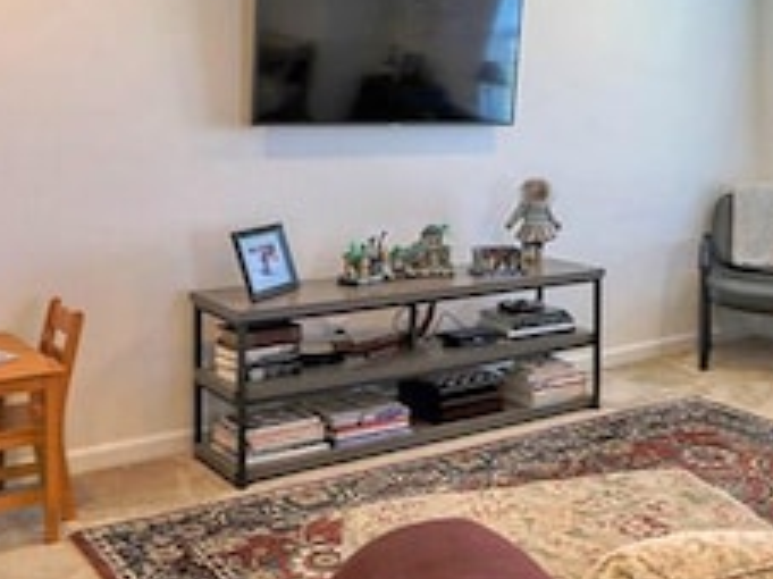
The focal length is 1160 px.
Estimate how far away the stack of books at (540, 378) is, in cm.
480.5
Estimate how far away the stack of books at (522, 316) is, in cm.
486.3
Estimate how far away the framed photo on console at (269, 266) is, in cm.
431.8
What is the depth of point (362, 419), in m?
4.305
